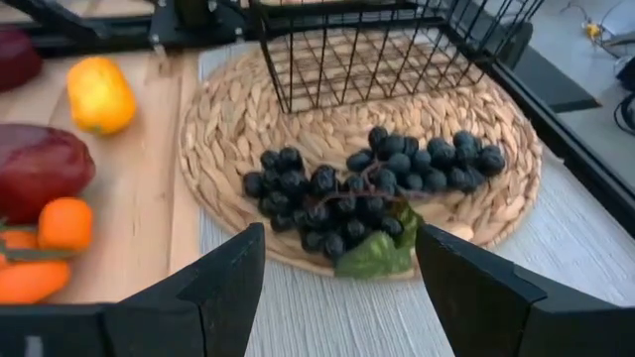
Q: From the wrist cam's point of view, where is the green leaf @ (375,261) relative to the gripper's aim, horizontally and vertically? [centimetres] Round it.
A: right: 3, down: 7
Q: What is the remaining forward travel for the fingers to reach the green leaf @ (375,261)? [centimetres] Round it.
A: 9
